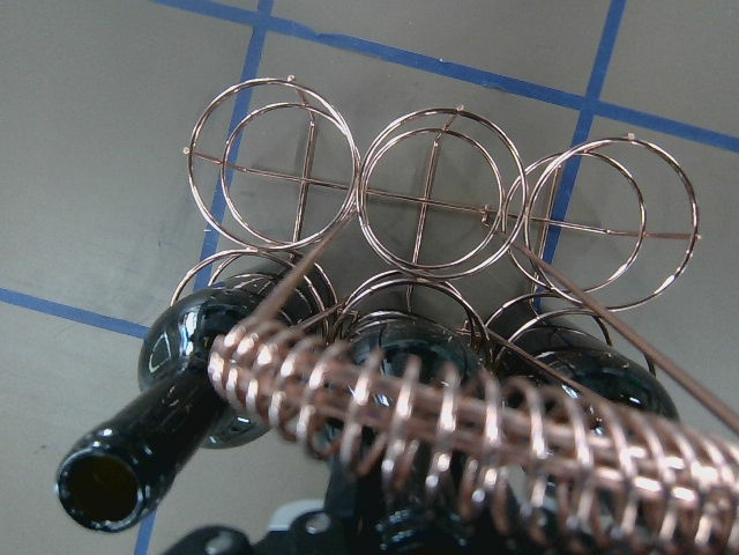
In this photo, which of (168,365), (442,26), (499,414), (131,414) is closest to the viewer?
(499,414)

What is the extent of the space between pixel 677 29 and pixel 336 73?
0.769ft

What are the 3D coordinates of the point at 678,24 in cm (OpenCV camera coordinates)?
(20.5, -16.9, 36.1)

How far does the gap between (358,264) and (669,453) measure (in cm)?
29.5

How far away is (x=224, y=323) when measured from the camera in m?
0.226

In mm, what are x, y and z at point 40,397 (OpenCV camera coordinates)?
(-259, 95, 410)

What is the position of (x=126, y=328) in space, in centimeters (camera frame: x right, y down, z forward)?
(-18.8, 4.1, 40.0)

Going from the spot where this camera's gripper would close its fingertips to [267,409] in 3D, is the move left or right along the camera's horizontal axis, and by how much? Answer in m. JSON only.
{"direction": "left", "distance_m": 0.036}

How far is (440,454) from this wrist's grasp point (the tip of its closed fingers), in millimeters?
61

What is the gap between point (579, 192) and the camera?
37.5 centimetres

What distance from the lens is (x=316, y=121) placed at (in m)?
0.377

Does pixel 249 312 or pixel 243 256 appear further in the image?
pixel 243 256

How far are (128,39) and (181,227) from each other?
136mm

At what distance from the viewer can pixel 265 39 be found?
372 mm

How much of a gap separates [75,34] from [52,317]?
0.679ft

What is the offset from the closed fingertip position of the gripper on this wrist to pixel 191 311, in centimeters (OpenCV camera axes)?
(-9.2, -4.4, 7.5)

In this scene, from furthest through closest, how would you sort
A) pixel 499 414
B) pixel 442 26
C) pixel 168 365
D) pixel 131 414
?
pixel 442 26, pixel 168 365, pixel 131 414, pixel 499 414

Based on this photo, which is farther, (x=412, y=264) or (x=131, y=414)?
(x=412, y=264)

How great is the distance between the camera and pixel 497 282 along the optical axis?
381mm

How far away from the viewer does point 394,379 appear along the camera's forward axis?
11.9cm

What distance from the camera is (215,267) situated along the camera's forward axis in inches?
15.42

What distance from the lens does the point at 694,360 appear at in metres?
0.386

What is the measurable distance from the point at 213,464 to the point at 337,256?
0.188 metres

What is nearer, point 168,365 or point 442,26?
point 168,365

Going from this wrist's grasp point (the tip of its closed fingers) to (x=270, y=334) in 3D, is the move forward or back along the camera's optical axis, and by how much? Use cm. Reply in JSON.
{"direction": "forward", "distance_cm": 5.4}

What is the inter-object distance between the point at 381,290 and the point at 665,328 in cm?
20.6

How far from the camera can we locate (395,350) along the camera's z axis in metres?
0.193
